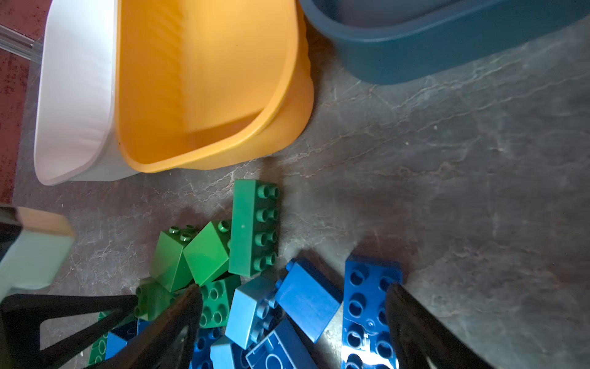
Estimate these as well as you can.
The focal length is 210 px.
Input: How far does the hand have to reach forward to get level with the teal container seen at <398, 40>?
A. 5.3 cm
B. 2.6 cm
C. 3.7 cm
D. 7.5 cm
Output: C
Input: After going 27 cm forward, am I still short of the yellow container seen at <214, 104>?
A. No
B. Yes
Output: A
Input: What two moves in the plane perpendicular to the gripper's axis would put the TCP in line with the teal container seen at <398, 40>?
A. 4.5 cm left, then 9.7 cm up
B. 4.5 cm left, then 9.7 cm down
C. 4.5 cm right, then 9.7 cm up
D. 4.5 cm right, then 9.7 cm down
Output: C
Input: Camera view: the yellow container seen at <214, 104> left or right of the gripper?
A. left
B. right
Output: A
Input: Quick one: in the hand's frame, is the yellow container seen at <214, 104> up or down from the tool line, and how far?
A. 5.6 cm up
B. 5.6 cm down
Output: A
